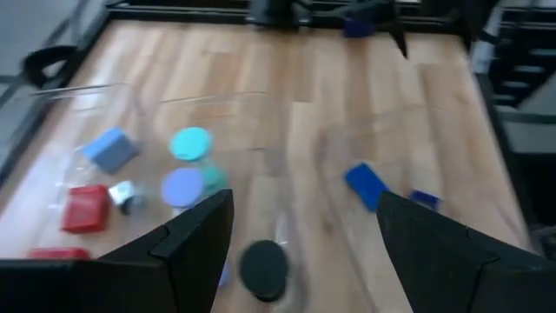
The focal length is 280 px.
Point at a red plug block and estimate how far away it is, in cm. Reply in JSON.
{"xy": [85, 218], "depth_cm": 34.9}
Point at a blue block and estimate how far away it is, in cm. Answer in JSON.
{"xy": [366, 183], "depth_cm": 37.6}
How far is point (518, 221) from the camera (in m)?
0.364
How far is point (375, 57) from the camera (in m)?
0.532
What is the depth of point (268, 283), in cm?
23.9
